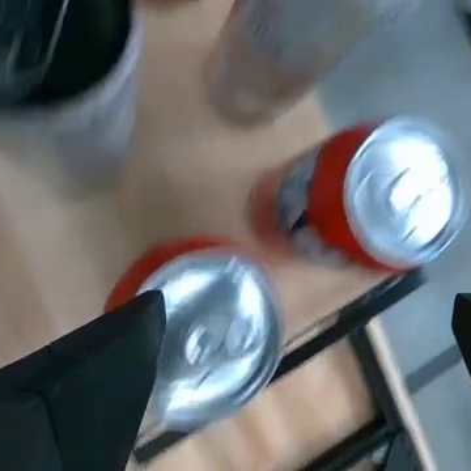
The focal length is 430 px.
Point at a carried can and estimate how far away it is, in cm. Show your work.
Position in the image: (360, 204)
Edges: (358, 126), (358, 264)
Size in pixels = 264 − 126 = 138 px
Real size ≈ 5.4 cm
Distance from the camera = focal length × real size ÷ size in pixels = 430 × 5.4 ÷ 138 = 16.8 cm
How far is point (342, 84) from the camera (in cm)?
145.0
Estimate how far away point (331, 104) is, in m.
1.437
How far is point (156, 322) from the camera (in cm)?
9.7
